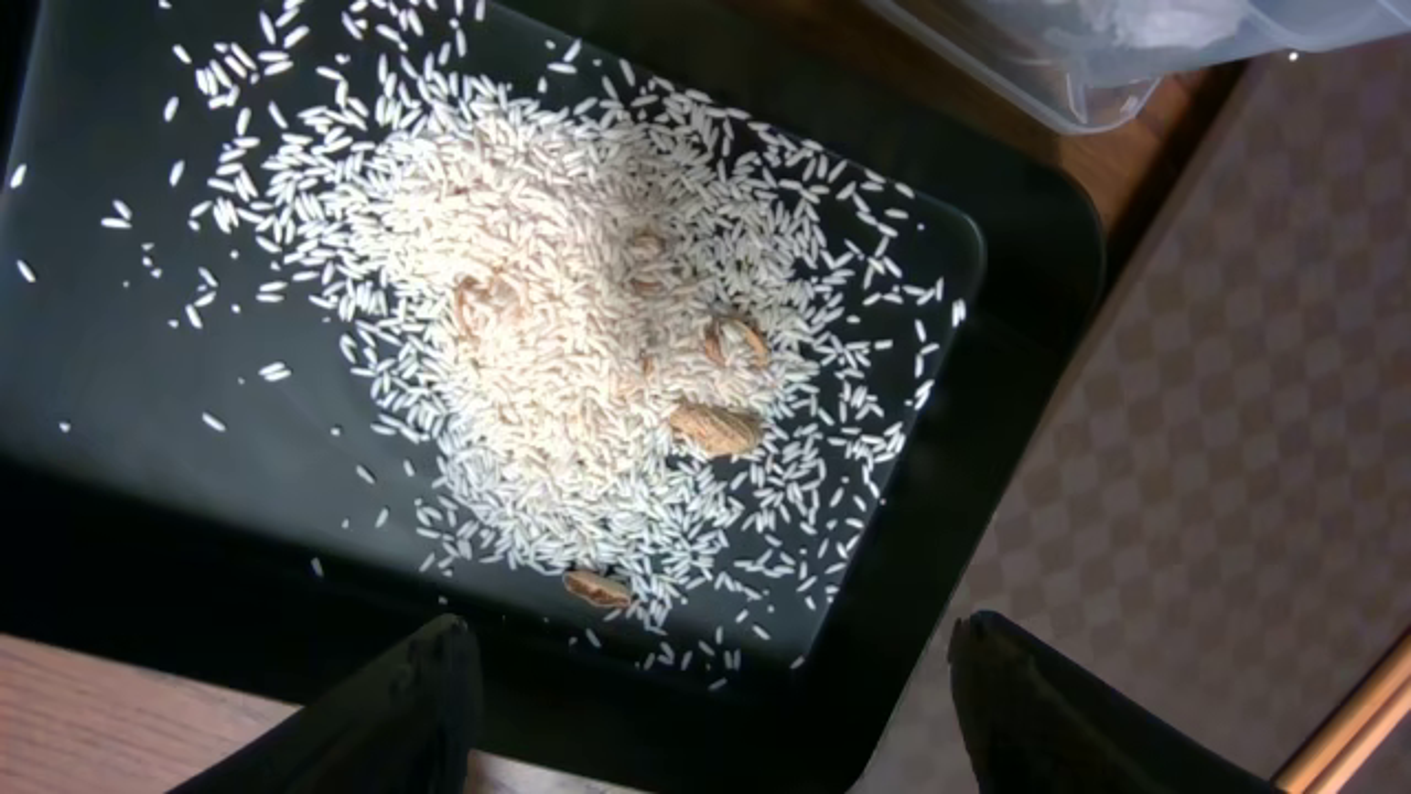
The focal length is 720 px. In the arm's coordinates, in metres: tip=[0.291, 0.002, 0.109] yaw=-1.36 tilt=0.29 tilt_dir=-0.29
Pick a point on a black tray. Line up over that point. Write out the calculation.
Black tray: at (164, 592)
Spot straight below the gripper: (653, 434)
Error right in the image ≈ -0.127 m
Error up in the image ≈ -0.036 m
Image right, in the arm's axes = (cos(yaw), sin(yaw)) = (cos(-1.36), sin(-1.36)) = (0.209, -0.978)
Image up, in the arm's axes = (-sin(yaw), cos(yaw)) = (0.978, 0.209)
Move = error right × image right + error up × image up = -0.127 × (0.209, -0.978) + (-0.036) × (0.978, 0.209) = (-0.062, 0.117) m
New position = tip + move = (0.291, 0.002) + (-0.062, 0.117) = (0.229, 0.119) m
Length of the move = √((-0.062)² + 0.117²) = 0.132 m
Lined up before moving (within 0.02 m)? 0.132 ≥ 0.02, so no
